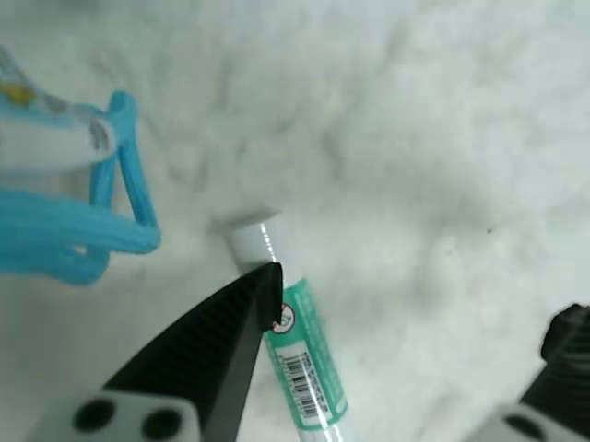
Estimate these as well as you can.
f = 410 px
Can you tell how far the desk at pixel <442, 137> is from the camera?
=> About 13.7 cm.
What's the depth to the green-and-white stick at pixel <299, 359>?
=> About 14.1 cm.
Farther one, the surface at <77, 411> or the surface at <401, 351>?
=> The surface at <401, 351>.
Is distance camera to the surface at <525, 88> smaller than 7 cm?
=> No.
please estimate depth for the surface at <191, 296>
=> About 14.6 cm.
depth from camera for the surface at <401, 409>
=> About 16.0 cm.
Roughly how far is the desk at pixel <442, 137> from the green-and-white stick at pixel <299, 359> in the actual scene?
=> About 8.8 cm.
